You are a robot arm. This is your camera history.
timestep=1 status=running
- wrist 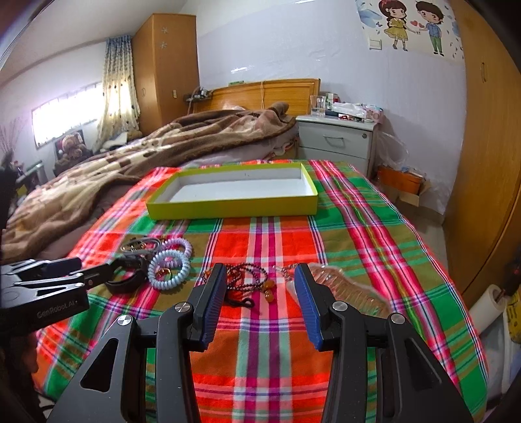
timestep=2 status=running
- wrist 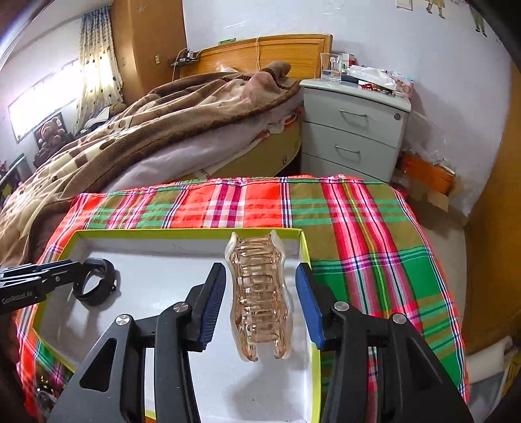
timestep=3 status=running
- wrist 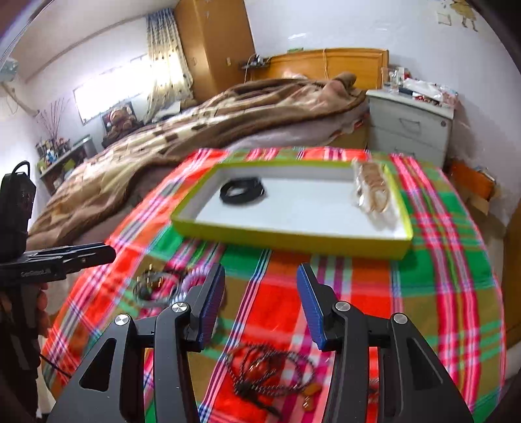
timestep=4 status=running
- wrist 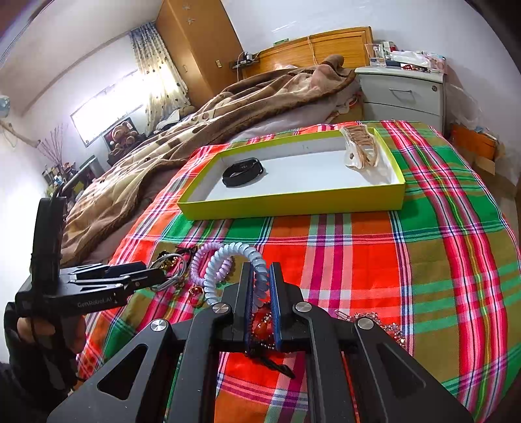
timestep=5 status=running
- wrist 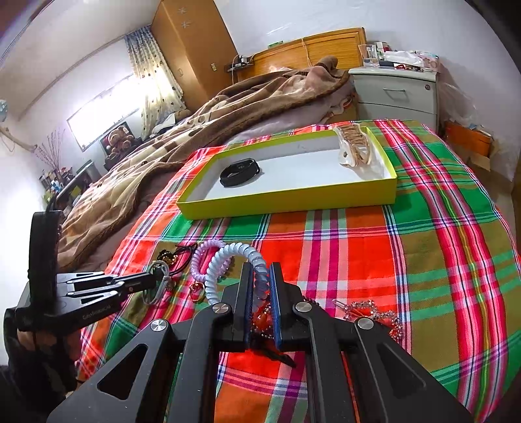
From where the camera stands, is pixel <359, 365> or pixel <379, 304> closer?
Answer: pixel <359, 365>
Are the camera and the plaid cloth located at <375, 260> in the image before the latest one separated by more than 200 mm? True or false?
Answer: false
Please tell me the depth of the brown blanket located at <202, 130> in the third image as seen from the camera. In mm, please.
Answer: 578
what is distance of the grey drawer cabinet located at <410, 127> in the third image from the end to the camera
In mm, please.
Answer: 579
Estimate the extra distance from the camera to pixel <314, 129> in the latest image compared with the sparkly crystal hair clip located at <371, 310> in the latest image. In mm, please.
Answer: 241
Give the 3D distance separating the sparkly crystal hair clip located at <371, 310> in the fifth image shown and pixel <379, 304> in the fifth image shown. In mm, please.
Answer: 9
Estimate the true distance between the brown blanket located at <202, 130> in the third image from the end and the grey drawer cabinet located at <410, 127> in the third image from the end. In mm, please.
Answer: 804
